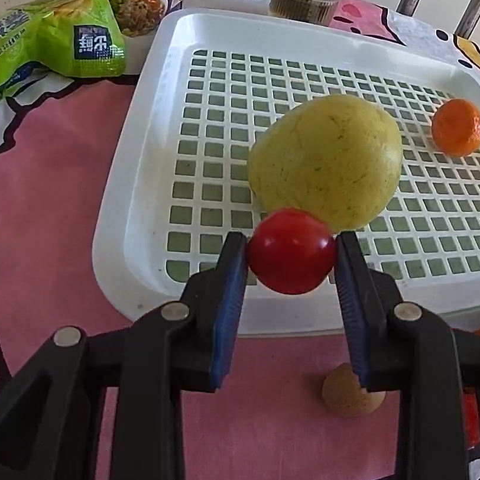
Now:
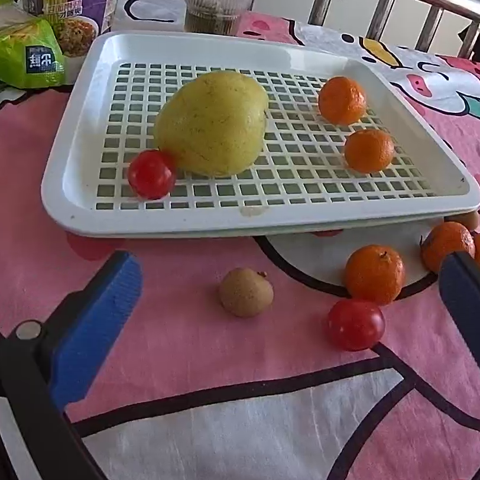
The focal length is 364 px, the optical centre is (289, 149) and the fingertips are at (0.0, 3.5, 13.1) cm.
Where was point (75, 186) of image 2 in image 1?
[140, 237]
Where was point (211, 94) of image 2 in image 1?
[343, 140]
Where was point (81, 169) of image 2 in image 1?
[146, 207]
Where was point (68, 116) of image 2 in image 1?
[132, 123]
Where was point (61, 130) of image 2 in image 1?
[122, 143]
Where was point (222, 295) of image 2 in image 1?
[325, 393]
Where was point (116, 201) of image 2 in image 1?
[194, 260]
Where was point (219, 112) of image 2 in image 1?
[351, 167]
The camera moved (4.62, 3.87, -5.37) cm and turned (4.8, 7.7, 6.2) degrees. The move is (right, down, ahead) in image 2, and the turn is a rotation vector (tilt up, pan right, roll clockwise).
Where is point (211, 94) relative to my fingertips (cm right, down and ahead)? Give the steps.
Same point in image 1: (343, 140)
Lens distortion: small
Without the rotation = (343, 140) rotated by (-4.8, -7.7, -6.2) degrees = (294, 167)
Parallax in x = 294 − 211 = 83 px
Pixels from centre = 294 − 289 = 5 px
Depth = (focal length × move right − pixels from centre × move ahead) / parallax = (364 × 4.62 − 5 × (-5.37)) / 83 = (1681.68 − (-26.85)) / 83 = 1708.53 / 83 = 20.6 cm
Right of the camera = (x − centre x) × depth / focal length = (211 − 289) × 20.6 / 364 = -4.4 cm
Down from the camera = (y − centre y) × depth / focal length = (94 − 149) × 20.6 / 364 = -3.1 cm
From the fingertips = (right, down, depth) − fingertips = (-4.4, -3.1, 20.6) − (0.0, 3.5, 13.1) = (-4.4, -6.6, 7.5) cm
Between the fingers? no
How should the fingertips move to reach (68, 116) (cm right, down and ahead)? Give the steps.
Same point in image 1: (132, 123)
Lens distortion: too large to triangulate
Depth by eye ≈ 21.4 cm
Right of the camera ≈ -15.0 cm
Down from the camera ≈ -2.3 cm
From the fingertips = (right, down, depth) − fingertips = (-15.0, -2.3, 21.4) − (0.0, 3.5, 13.1) = (-15.0, -5.8, 8.3) cm
Between the fingers? no
